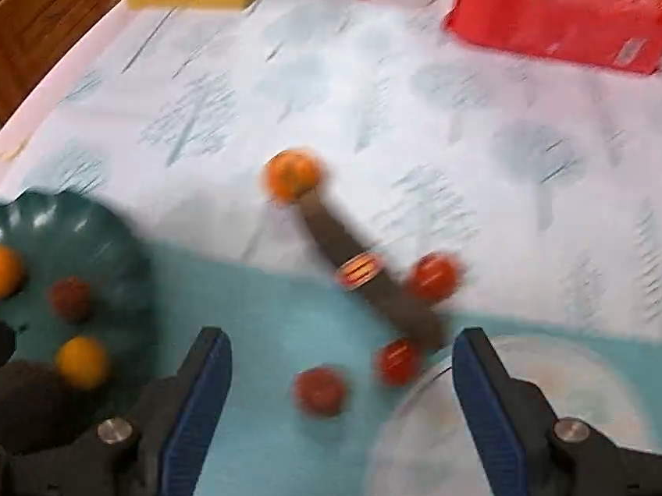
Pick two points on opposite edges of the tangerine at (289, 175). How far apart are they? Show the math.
Actual span: about 4.5 cm
Edge pixels: (267, 192), (316, 157)
Span in the image = sqrt((316 - 267)^2 + (192 - 157)^2) = 60 px
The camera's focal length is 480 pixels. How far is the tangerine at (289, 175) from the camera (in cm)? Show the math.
Depth = focal length * actual span / span in the image = 480 * 4.5 / 60 = 36.0 cm
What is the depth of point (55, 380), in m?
0.245
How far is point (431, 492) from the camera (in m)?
0.250
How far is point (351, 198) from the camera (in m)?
0.378
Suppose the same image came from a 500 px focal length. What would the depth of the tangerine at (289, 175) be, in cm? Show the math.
Depth = focal length * actual span / span in the image = 500 * 4.5 / 60 = 37.5 cm
